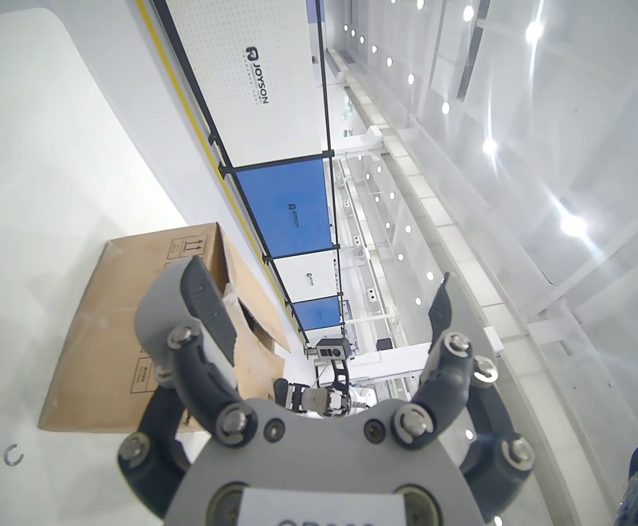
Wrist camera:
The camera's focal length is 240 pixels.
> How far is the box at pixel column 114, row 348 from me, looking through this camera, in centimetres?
23.3
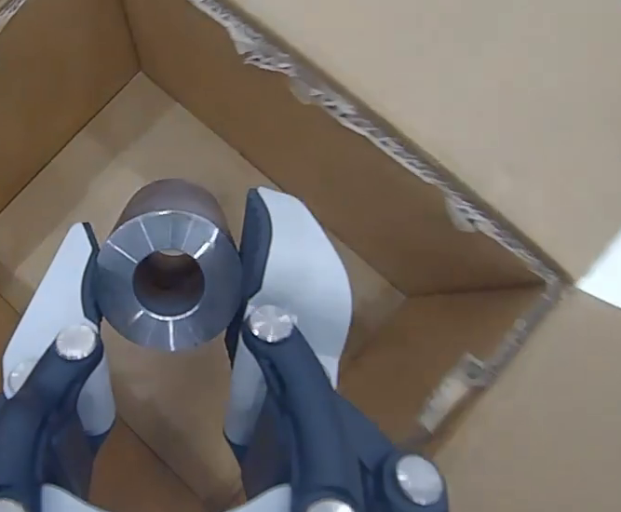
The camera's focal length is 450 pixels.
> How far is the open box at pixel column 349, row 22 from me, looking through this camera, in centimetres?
21.9
